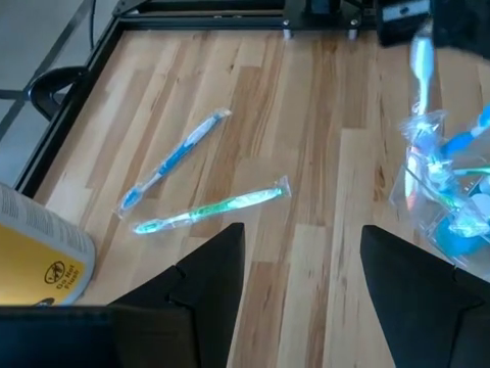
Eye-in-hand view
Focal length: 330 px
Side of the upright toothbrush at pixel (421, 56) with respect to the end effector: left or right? Right.
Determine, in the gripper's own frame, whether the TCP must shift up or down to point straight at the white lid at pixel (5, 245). Down.
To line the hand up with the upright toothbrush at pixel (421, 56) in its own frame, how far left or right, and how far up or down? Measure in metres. 0.103 metres right and 0.063 metres up.
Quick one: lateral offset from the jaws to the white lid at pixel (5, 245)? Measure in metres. 0.238 metres left.
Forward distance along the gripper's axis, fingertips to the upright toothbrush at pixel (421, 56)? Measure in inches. 6.9 inches.
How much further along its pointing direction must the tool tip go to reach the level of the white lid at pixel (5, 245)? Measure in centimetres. 14.7 centimetres.
